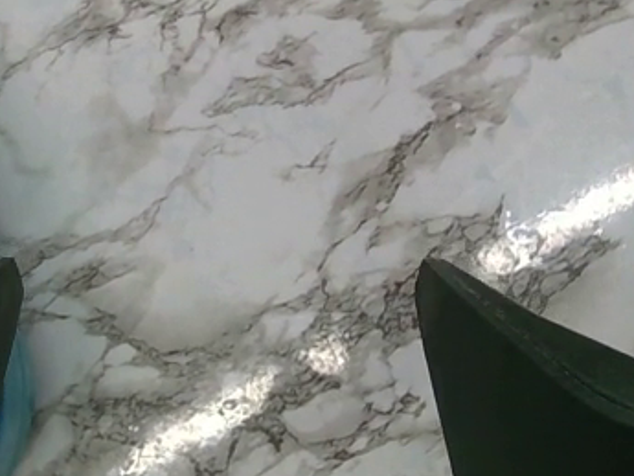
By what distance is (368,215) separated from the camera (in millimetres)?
377

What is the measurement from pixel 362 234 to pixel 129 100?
15.2 centimetres

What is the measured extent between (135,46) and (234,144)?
0.085 m

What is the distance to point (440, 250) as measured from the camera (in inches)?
14.64

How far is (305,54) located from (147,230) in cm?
13.0

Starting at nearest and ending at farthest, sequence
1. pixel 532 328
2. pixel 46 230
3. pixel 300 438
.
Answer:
pixel 532 328
pixel 300 438
pixel 46 230

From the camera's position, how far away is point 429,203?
37.6cm

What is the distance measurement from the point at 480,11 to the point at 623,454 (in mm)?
353

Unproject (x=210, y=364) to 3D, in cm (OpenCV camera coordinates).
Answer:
(-5.5, 6.4, 37.0)

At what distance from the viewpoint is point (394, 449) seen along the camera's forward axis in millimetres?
358

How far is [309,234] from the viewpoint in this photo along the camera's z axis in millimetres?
378

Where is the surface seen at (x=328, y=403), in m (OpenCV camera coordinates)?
(0.005, 0.081, 0.363)

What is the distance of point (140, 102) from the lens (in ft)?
1.300

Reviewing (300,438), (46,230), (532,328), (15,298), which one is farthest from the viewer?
(46,230)

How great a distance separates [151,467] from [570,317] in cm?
21.9

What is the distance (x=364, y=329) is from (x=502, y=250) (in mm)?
79

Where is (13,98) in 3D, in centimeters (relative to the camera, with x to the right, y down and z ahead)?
(-17.8, -8.2, 40.2)

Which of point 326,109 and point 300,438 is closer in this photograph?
point 300,438

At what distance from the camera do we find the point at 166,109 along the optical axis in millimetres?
395

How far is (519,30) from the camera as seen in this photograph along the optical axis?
0.388 metres

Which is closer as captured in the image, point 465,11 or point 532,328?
point 532,328

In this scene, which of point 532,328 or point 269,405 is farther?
point 269,405

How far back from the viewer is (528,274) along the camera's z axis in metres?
0.367
